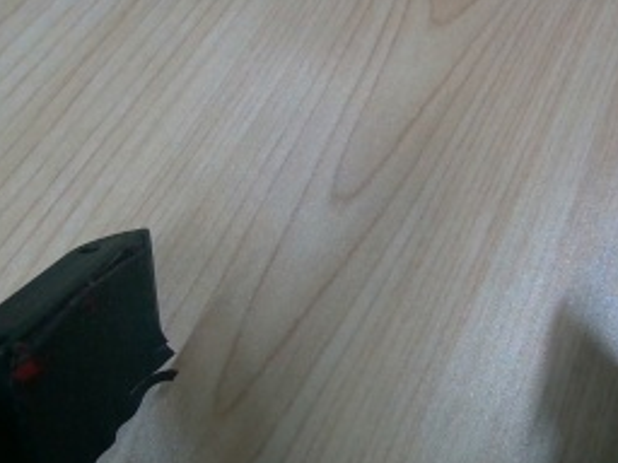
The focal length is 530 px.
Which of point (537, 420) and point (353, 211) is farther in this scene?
point (353, 211)

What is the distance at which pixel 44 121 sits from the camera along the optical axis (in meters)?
0.134

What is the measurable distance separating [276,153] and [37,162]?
5.7cm

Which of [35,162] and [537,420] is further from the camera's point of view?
[35,162]

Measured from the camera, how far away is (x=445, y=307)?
0.341 feet

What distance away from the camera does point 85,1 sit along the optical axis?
5.97 inches

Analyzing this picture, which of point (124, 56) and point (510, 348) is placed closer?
point (510, 348)

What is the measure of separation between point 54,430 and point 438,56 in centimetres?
11.6

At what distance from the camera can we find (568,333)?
0.099m

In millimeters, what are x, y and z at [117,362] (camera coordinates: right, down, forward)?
(-28, 19, 78)

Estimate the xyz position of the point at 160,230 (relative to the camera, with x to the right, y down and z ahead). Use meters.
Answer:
(-0.032, 0.000, 0.117)

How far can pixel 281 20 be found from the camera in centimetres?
14.2

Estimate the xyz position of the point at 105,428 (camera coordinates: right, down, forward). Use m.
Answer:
(-0.028, 0.028, 0.075)

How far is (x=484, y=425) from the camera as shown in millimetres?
94

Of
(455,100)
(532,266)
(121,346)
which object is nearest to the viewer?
(121,346)

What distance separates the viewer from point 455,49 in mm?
133

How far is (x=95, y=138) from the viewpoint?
0.427ft

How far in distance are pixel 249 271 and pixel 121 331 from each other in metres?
0.036

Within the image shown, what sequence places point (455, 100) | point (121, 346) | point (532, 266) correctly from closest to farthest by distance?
point (121, 346) → point (532, 266) → point (455, 100)

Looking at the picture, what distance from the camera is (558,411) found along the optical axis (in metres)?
0.093

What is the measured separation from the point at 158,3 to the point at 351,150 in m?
0.073

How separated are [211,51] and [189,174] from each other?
38mm

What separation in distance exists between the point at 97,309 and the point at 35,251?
2.14 inches
